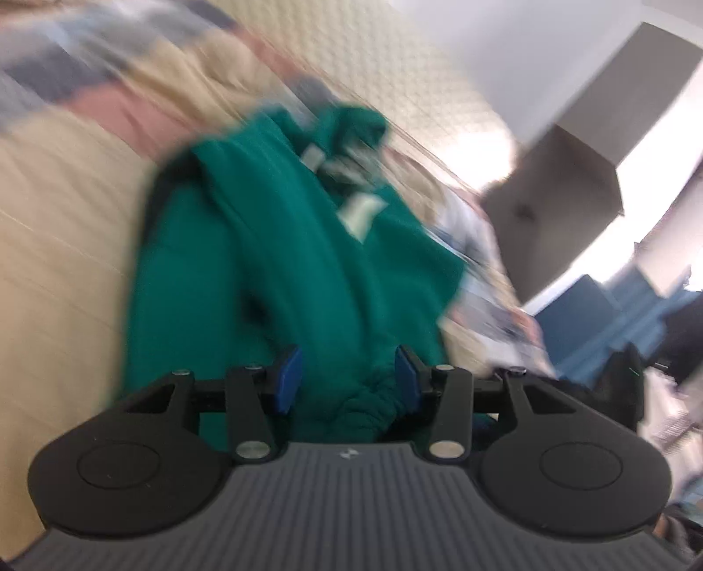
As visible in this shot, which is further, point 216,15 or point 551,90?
point 551,90

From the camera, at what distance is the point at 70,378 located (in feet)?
0.485

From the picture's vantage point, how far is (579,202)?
146.5 centimetres

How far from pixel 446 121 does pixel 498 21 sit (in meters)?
0.538

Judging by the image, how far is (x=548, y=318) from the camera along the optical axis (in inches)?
57.55

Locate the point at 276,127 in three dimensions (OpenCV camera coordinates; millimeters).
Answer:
(-111, -244, 485)

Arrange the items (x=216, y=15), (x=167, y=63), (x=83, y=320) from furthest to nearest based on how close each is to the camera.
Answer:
(x=216, y=15), (x=167, y=63), (x=83, y=320)

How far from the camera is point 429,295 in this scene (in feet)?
1.455

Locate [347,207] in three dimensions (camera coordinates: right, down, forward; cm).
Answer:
(0.1, -10.1, 46.1)

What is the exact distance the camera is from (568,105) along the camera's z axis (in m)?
1.255

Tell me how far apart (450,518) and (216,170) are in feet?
1.057

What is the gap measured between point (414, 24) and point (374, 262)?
0.997 m

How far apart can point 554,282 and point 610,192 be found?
578 mm

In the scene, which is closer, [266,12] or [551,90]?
[266,12]

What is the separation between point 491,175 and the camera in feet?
4.654

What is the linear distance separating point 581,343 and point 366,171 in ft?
4.545

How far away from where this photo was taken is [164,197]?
0.929 ft

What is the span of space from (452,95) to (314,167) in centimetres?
92.8

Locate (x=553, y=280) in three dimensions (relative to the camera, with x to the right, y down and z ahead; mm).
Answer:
(1089, 4, 1506)

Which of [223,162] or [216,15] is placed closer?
[223,162]

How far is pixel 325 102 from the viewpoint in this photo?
67.3 centimetres

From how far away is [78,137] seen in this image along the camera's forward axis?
0.870 ft

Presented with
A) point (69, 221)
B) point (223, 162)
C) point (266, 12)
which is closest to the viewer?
point (69, 221)
